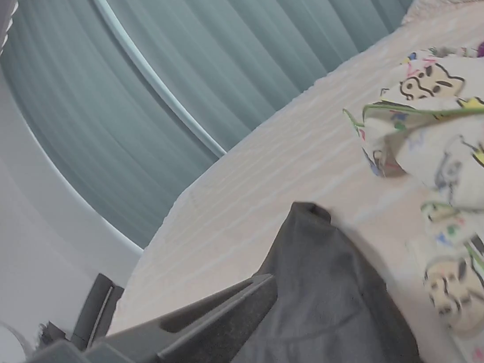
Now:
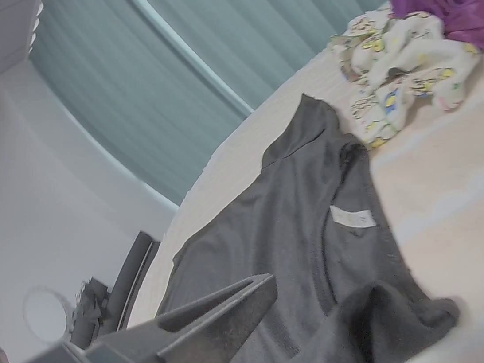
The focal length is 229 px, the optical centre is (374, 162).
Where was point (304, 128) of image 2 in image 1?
[301, 286]
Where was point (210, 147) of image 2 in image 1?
[175, 188]
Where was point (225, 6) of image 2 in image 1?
[201, 28]
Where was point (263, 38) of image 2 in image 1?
[240, 69]
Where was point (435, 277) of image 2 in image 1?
out of view
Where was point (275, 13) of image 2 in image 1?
[257, 41]
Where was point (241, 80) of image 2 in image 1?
[213, 115]
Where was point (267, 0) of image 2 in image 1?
[248, 25]
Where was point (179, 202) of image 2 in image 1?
[143, 242]
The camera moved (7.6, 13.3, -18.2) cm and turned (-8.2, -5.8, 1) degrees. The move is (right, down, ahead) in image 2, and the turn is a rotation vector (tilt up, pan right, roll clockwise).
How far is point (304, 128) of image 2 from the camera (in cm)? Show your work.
Same point in image 1: (301, 286)
Lens distortion: too large to triangulate
Depth by eye ~ 37.1 cm
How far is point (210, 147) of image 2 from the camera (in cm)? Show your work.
Same point in image 1: (175, 188)
Lens distortion: too large to triangulate
Depth by eye ~ 171.9 cm
